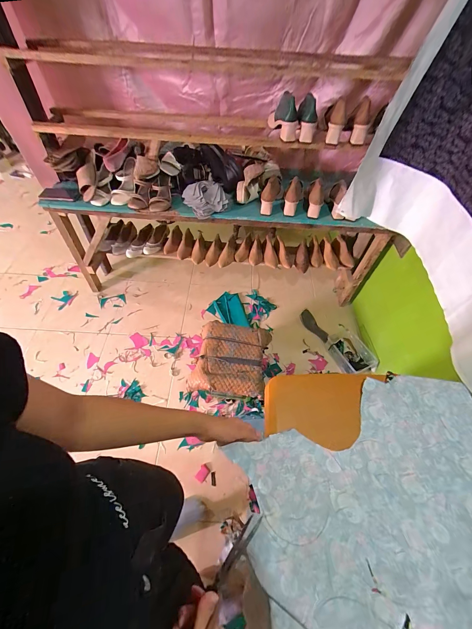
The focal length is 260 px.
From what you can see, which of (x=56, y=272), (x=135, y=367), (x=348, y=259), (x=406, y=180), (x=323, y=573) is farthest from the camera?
(x=56, y=272)

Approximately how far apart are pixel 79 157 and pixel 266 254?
102.1 centimetres

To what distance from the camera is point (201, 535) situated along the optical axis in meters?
0.981

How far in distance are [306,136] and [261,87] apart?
356mm

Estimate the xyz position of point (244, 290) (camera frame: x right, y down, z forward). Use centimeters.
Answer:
(5.9, -15.7, 169.7)

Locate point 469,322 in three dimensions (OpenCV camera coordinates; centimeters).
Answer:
(68.2, 2.3, 75.9)

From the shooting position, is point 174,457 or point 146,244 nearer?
point 174,457

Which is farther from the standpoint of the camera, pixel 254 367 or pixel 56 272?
pixel 56 272

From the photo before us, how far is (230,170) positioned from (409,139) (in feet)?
2.340

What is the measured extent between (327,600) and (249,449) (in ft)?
0.747

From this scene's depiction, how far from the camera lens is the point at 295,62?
1.072m

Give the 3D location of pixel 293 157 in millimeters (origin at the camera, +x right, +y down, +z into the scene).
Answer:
(309, -837, 1384)

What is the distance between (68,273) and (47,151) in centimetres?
84.8

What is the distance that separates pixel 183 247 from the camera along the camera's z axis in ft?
5.066

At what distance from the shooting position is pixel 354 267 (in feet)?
5.024

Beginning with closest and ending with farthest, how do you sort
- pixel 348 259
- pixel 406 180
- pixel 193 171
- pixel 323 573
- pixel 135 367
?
pixel 323 573, pixel 406 180, pixel 193 171, pixel 135 367, pixel 348 259

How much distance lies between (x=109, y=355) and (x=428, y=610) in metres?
1.434

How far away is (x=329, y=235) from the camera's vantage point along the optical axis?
1598mm

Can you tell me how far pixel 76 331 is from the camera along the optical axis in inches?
59.12

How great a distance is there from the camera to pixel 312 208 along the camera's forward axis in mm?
1134

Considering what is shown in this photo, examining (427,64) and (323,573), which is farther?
(427,64)

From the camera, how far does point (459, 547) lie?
0.436 m

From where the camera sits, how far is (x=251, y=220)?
114.6 centimetres
